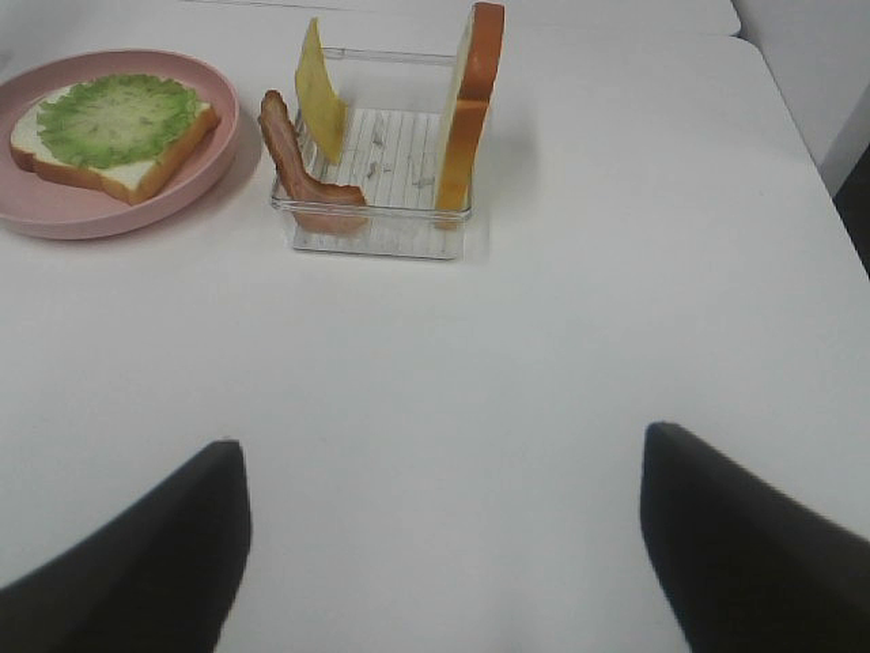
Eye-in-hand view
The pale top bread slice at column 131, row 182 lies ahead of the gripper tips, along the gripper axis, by 38.0cm.
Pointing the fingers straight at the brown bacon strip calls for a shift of 9.4cm left and 2.1cm up.
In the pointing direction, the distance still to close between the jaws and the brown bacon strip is 35.1cm.
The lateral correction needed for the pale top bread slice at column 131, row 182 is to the left.
